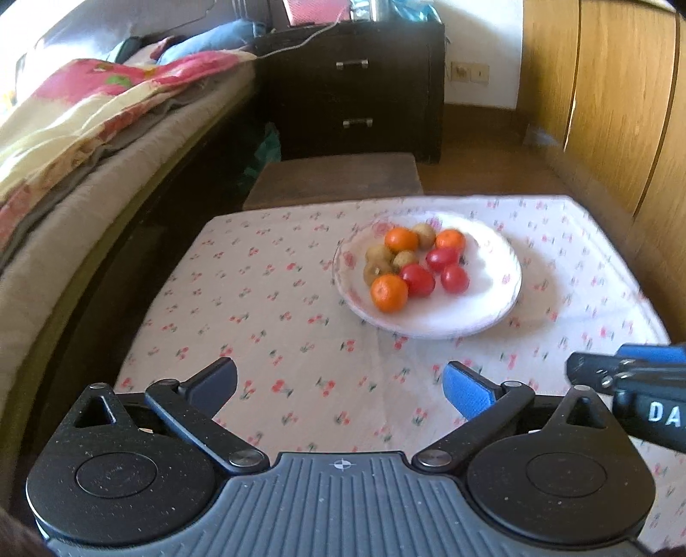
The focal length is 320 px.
does the camera sit more than 0.1m from the spot at column 143, row 432
A: No
B: Yes
Answer: A
So how far away from us is the spot at column 458, row 333 in this picture?
A: 1.110m
B: 0.241m
C: 0.518m
D: 2.379m
Answer: B
Could you estimate how far the spot at column 437, row 71 is from the camera?
A: 0.764m
B: 2.740m
C: 1.447m
Answer: A
For this image, determine the depth of the spot at column 416, row 237.
A: 0.463m
B: 0.234m
C: 0.651m
D: 0.329m
Answer: D
Estimate the distance between the camera and the spot at column 241, row 528.
A: 0.008m
B: 0.024m
C: 0.014m
D: 0.040m
Answer: D
In terms of distance to the camera, which is greater: the spot at column 246, row 390 or the spot at column 528, row 94?
A: the spot at column 528, row 94
B: the spot at column 246, row 390
Answer: A
I need the actual distance from the spot at column 246, row 390 to the spot at column 458, row 333, not the on-screen one.
A: 0.099m
B: 0.054m
C: 0.327m
D: 0.179m
Answer: D
